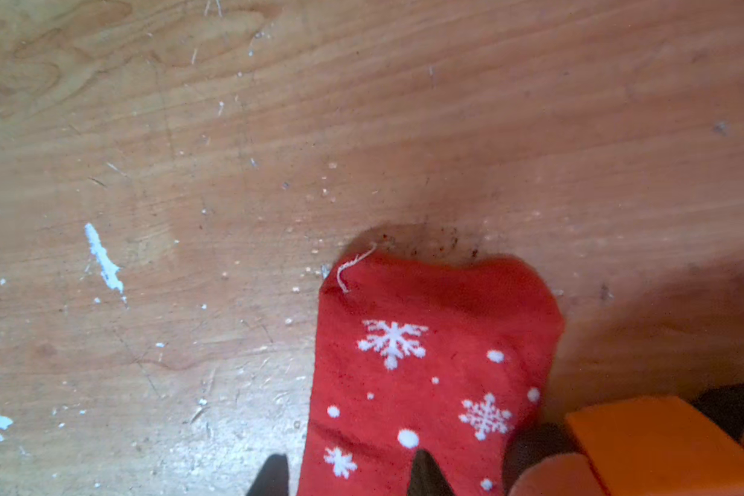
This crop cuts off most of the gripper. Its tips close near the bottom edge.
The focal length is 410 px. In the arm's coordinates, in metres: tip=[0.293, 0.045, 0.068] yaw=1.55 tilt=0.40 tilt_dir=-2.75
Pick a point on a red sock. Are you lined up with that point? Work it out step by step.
Red sock: at (432, 341)
Where the gripper would land: (375, 388)
Gap right in the picture ≈ 0.019 m
Gap up in the picture ≈ 0.017 m
Picture right, in the arm's axes = (cos(yaw), sin(yaw)) = (cos(1.55), sin(1.55)) = (0.021, 1.000)
Picture up, in the arm's axes = (-sin(yaw), cos(yaw)) = (-1.000, 0.021)
Move = gap right × picture right + gap up × picture up = 0.019 × (0.021, 1.000) + 0.017 × (-1.000, 0.021) = (-0.017, 0.019) m
New position = tip + move = (0.293, 0.045) + (-0.017, 0.019) = (0.276, 0.064) m
Length of the move = √((-0.017)² + 0.019²) = 0.025 m
Lined up (within 0.02 m)? 0.025 ≥ 0.02, so no
